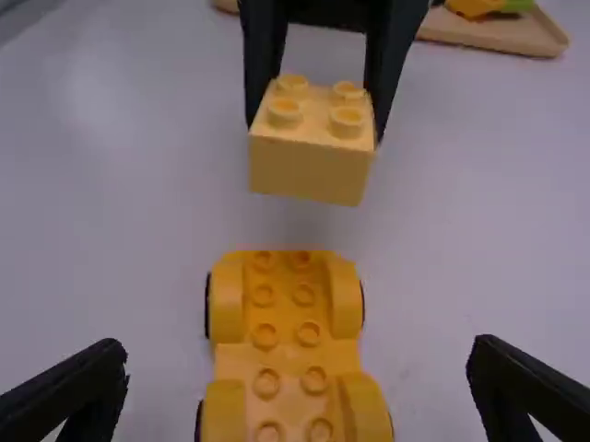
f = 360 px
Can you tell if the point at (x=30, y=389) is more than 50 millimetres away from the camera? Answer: yes
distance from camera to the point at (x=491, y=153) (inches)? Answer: 9.9 inches
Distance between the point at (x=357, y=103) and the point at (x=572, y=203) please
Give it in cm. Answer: 20.4 centimetres
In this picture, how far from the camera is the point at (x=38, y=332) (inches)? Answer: 5.5 inches
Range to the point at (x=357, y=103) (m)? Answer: 0.101 metres
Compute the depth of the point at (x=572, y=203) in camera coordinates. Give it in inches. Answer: 9.0 inches
